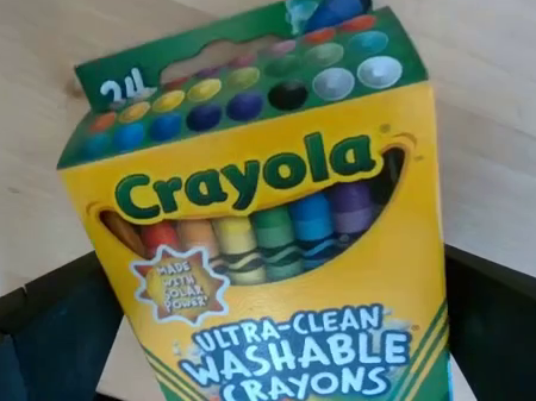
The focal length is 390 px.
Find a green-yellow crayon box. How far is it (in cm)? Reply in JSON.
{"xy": [248, 168], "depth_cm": 7.3}
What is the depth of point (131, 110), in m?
0.084
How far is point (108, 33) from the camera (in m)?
0.092
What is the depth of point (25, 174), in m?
0.110
